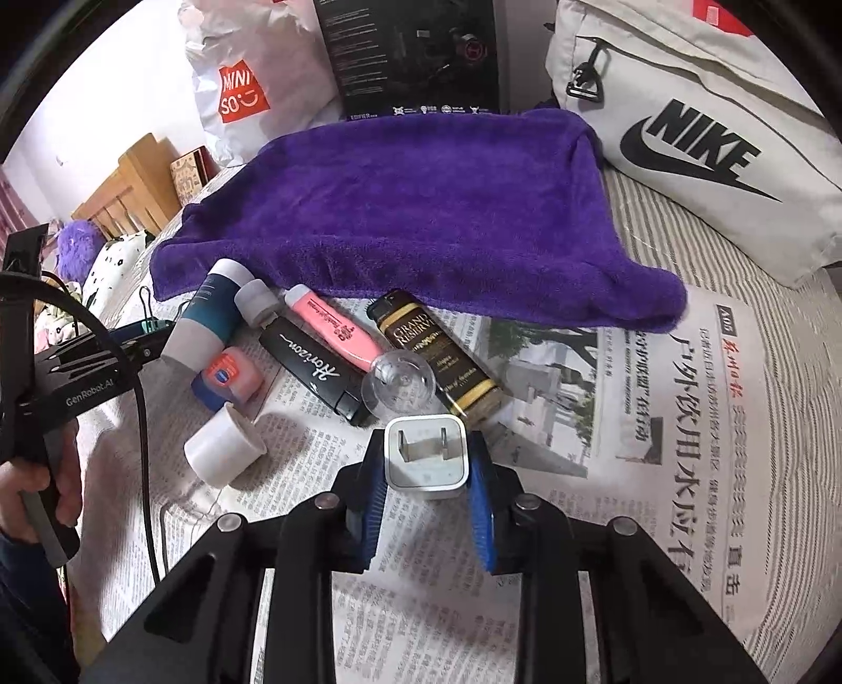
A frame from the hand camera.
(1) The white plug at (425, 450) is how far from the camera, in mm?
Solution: 100 millimetres
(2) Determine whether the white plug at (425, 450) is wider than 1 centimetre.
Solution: Yes
